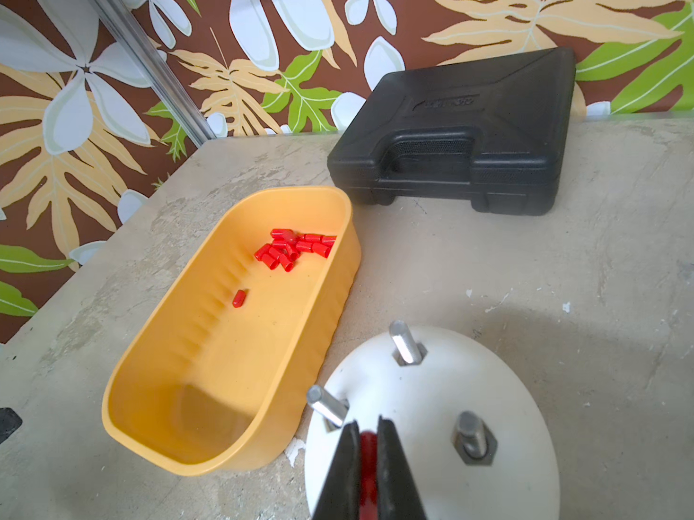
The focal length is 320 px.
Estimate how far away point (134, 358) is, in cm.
27.4
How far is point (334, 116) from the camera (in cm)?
55.1
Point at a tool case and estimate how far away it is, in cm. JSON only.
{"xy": [459, 131], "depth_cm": 30.7}
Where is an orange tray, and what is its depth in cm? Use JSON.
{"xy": [216, 371], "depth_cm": 31.0}
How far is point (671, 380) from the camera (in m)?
0.20
